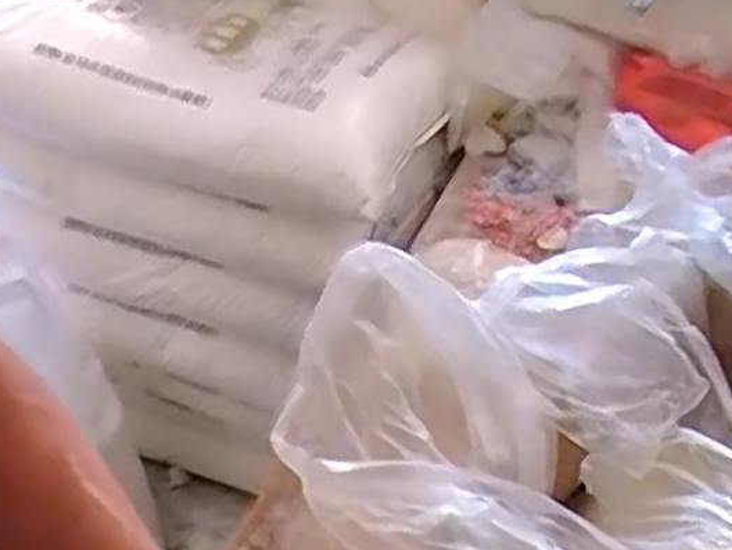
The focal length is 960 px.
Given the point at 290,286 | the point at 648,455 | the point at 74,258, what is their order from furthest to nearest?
the point at 74,258 → the point at 290,286 → the point at 648,455

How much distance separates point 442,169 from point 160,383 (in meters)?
0.554

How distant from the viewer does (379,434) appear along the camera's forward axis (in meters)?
0.664

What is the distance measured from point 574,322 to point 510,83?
64.6 centimetres

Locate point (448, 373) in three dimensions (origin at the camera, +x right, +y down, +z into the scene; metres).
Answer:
(0.061, 0.074, 0.713)

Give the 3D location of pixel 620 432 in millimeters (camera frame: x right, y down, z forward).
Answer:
(181, 113, 682)

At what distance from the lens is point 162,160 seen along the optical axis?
1.255 meters

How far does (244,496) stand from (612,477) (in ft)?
3.331

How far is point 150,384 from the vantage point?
1517 mm

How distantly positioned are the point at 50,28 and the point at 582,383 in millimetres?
907

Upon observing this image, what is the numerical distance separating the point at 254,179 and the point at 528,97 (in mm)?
380

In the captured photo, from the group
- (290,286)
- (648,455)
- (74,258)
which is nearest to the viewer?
(648,455)

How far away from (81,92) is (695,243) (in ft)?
2.697

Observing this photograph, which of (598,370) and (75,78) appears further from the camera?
(75,78)

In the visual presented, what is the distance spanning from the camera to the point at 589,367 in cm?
72.3

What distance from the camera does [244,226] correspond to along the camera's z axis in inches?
48.43

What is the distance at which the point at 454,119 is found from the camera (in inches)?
51.20

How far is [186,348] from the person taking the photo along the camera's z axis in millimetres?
1445

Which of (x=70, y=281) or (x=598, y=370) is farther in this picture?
(x=70, y=281)

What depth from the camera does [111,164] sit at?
1295 mm

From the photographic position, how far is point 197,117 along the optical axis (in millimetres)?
1192

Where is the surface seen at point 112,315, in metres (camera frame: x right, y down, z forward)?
(-0.384, 0.061, 1.443)

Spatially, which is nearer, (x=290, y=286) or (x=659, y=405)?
(x=659, y=405)
